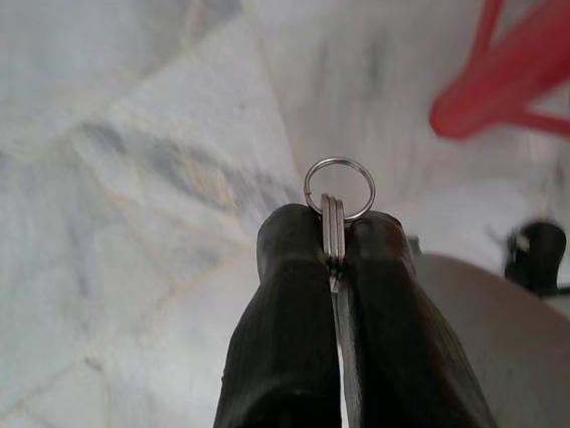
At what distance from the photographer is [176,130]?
0.665 m

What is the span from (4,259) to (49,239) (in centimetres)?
8.7

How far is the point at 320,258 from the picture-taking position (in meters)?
0.076

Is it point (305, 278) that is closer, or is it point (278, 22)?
point (305, 278)

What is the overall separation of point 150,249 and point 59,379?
267 millimetres

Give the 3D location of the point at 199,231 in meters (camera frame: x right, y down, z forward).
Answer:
(-0.137, 0.028, 0.659)

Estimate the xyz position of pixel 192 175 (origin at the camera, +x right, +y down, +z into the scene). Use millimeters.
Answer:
(-148, -62, 661)

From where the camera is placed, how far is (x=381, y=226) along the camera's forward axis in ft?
0.279

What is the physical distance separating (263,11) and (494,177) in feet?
1.465

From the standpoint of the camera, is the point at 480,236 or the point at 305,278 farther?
the point at 480,236

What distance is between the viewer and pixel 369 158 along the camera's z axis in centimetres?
63.4

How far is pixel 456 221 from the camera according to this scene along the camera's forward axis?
62.0 centimetres

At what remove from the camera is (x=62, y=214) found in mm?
685

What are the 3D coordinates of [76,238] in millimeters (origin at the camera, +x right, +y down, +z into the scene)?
(-343, 41, 682)

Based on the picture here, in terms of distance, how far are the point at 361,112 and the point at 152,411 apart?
23.14 inches

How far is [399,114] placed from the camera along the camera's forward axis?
63.0cm

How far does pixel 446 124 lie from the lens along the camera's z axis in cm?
58.2

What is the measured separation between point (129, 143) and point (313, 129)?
30.0 centimetres

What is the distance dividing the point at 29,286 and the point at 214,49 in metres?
0.497

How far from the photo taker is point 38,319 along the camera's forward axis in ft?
2.259
